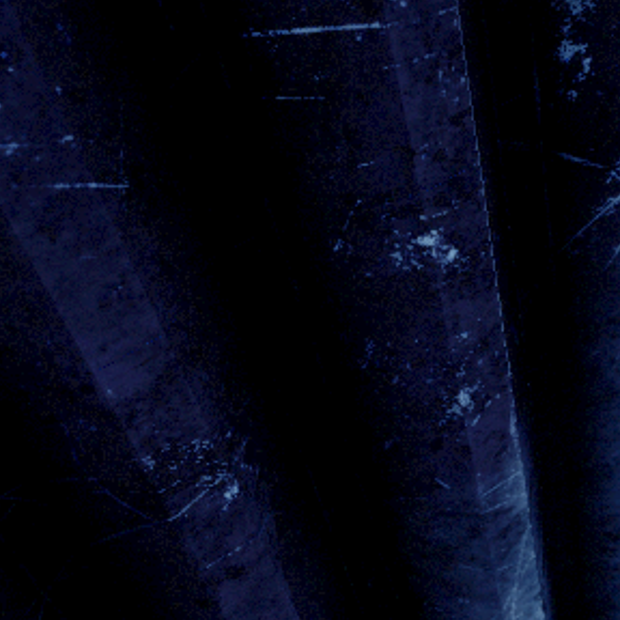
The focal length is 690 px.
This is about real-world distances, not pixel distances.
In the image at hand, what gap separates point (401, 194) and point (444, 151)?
8 cm

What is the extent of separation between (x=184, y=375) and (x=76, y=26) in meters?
0.42

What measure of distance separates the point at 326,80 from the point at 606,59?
20.0 inches

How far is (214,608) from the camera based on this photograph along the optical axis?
1.05 m

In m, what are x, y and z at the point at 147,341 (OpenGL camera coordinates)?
(-0.21, -0.04, -0.85)

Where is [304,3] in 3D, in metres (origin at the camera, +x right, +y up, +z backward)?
(-0.01, 0.36, -0.90)

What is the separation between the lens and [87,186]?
2.50 ft

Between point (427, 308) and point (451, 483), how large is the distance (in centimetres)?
37

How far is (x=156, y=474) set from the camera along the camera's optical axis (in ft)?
2.99

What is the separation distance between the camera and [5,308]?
80 centimetres

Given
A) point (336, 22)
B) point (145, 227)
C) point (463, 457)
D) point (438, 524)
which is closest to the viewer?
point (145, 227)

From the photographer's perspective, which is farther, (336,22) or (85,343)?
(336,22)

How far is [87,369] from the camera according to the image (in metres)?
0.82

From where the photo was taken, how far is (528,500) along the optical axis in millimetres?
1367

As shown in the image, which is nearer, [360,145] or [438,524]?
[360,145]

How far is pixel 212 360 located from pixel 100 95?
14.4 inches

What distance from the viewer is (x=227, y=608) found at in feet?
3.44

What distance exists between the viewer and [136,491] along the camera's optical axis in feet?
3.06

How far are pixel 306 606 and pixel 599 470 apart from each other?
80cm

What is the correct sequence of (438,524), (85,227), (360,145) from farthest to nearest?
1. (438,524)
2. (360,145)
3. (85,227)

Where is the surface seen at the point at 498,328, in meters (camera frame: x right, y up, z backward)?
(0.29, -0.04, -1.15)

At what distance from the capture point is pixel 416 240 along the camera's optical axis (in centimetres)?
103
